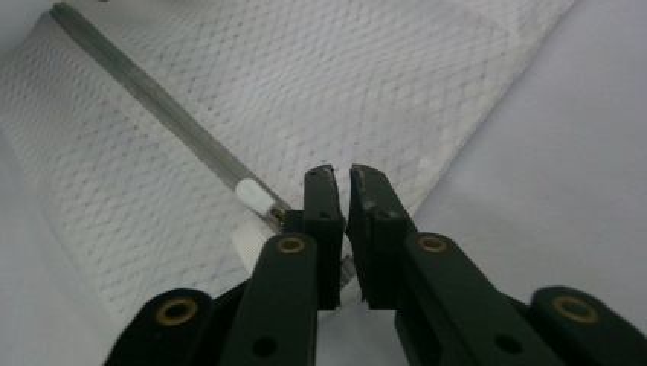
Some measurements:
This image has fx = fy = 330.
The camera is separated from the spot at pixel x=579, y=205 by 0.111 metres.
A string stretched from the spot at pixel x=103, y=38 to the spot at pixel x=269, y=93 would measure 0.118 metres.
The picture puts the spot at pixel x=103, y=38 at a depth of 0.198 metres.
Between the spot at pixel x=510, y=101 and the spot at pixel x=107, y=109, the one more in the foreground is the spot at pixel x=510, y=101.
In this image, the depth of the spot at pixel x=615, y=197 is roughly 0.109 metres.
